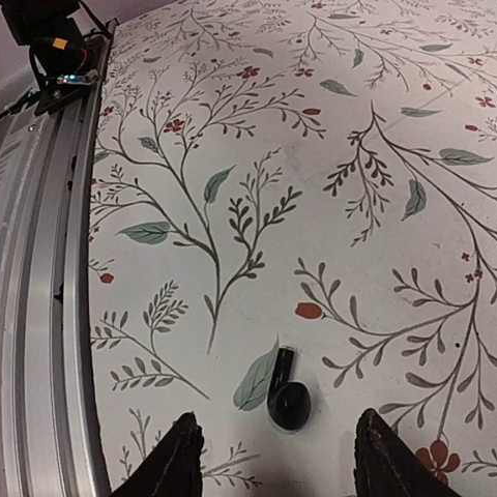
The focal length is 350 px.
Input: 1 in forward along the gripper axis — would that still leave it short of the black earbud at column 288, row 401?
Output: no
